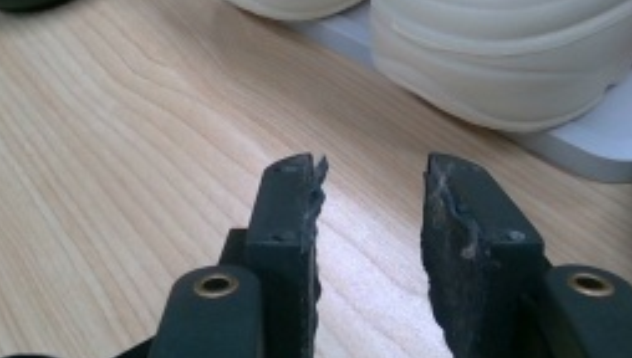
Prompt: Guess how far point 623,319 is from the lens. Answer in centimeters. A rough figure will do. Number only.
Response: 6

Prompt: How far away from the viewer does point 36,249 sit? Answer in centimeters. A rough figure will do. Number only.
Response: 20

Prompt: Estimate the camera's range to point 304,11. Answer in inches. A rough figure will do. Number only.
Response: 9

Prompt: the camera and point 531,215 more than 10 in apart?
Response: no

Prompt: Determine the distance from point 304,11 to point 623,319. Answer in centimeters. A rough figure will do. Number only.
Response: 19

